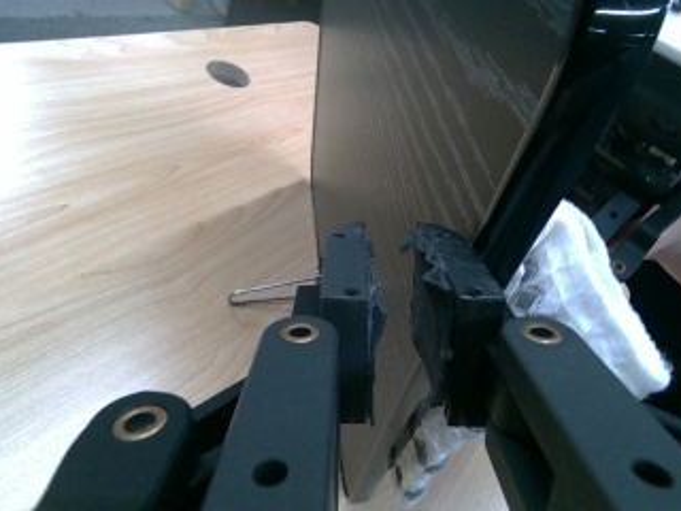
Input: Tell me the distance between the spot at pixel (30, 58) and the spot at pixel (94, 169). Answer in centimetres. Leave out the unit.
Output: 14.3
Input: distance from camera to the spot at pixel (275, 190), in centimetres? Leave out the unit.
Output: 43.0
Input: What's the z-distance of the spot at pixel (109, 126) from the camera, in centimetres? Leave out the unit.
Output: 39.5
